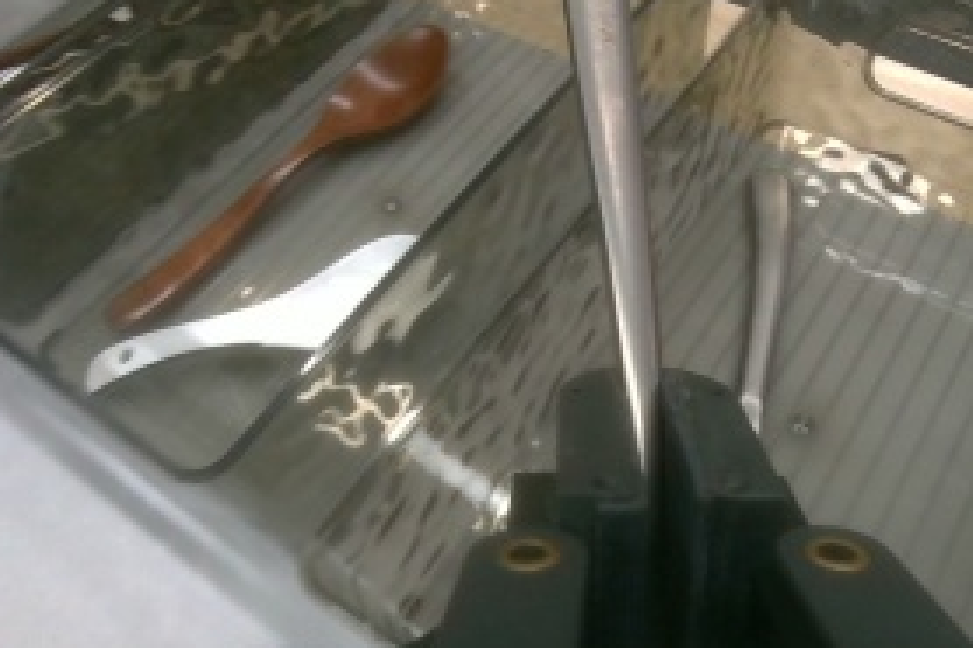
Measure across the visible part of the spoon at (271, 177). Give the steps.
Actual span ≈ 16.9 cm
Edges: (115, 298), (445, 44)
Apparent span = √((445 - 115)² + (298 - 44)²) = 416 px
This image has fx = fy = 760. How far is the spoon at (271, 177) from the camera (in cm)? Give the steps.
Distance = focal length · actual span / apparent span = 760 · 16.9 / 416 = 30.9 cm
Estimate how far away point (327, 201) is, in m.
0.315
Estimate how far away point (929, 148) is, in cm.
29.3
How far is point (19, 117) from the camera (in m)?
0.256
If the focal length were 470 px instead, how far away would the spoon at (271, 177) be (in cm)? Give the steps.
Distance = focal length · actual span / apparent span = 470 · 16.9 / 416 = 19.1 cm
